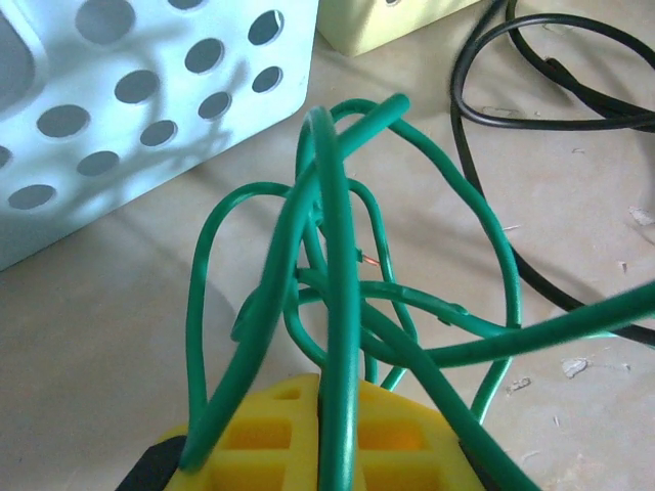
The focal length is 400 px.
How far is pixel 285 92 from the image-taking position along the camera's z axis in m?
0.108

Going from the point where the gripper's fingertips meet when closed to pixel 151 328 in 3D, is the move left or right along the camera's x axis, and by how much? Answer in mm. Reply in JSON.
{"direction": "left", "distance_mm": 42}

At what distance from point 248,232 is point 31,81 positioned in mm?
59

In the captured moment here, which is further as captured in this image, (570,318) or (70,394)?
(70,394)

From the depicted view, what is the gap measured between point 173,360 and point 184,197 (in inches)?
1.73

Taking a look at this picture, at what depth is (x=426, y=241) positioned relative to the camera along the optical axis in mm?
113

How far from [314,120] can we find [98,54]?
3.8 centimetres

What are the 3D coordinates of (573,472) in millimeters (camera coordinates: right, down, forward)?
(60, 53, 95)

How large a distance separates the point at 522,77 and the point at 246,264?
0.374 ft

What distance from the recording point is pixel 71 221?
3.85 inches

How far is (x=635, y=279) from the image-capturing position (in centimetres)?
11.4

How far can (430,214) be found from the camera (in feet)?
0.381

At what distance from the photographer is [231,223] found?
0.111m

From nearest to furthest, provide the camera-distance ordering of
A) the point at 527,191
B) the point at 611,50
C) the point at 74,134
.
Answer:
1. the point at 74,134
2. the point at 527,191
3. the point at 611,50

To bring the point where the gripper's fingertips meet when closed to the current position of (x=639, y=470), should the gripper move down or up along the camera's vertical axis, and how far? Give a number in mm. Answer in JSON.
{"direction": "down", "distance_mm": 19}

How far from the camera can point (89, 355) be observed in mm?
96

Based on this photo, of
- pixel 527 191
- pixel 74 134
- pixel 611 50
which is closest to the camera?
pixel 74 134

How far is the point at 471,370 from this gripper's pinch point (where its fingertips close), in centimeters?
3.8

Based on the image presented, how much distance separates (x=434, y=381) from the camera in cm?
6.4

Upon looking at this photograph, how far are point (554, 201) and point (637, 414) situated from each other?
6.1 centimetres

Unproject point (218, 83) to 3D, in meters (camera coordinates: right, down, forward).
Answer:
(-0.023, -0.037, 0.089)

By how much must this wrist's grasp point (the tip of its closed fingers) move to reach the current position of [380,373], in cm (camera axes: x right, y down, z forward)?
(1.4, -0.3, 0.5)

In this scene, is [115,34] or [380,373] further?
[380,373]

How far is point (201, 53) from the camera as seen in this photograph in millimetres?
79

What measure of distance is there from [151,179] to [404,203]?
7.0 centimetres

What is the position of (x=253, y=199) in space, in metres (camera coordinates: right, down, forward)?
(-0.019, -0.014, 0.113)

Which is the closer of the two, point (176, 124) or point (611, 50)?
point (176, 124)
